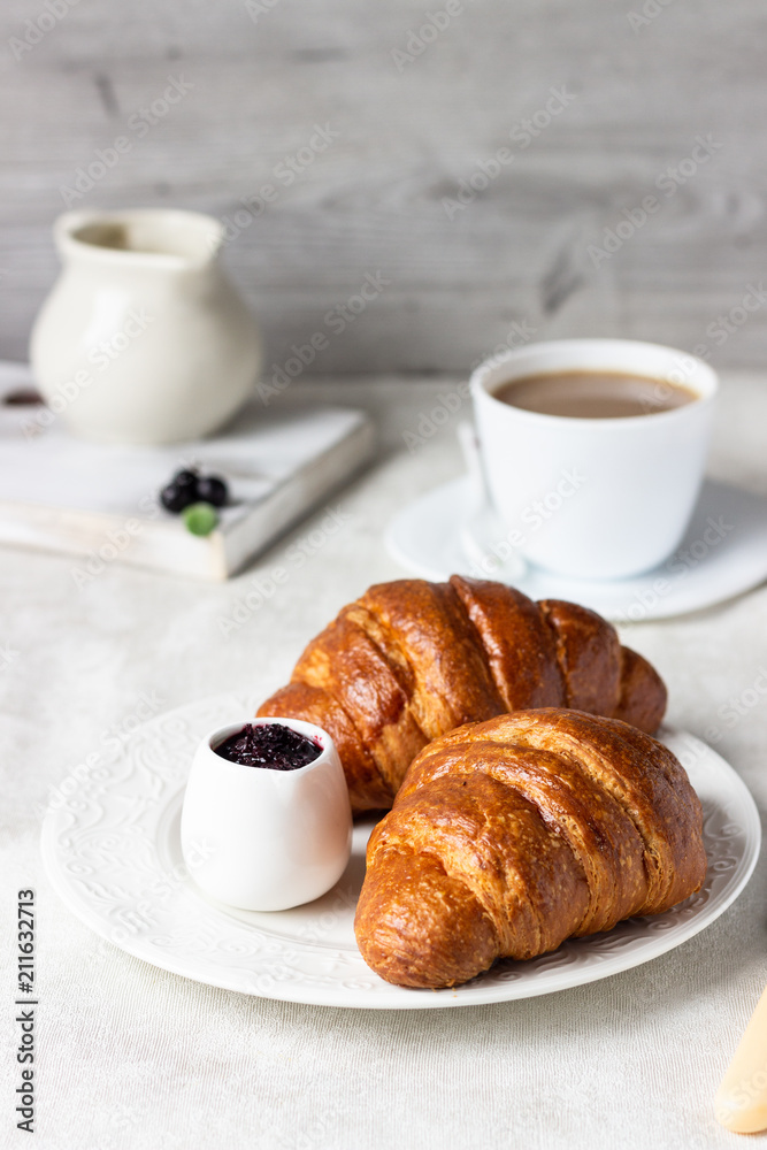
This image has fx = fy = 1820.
> To pick up the white ceramic pitcher, how wide is it across?
a) 64.5cm b) 35.2cm c) 10.5cm d) 19.2cm
c
> Verify: width of the white coffee cup > 20cm?
a) No b) Yes
a
> The golden baked croissant at pixel (x=454, y=672) and the white ceramic pitcher: which of them is farther from the lens?
a) the white ceramic pitcher b) the golden baked croissant
a
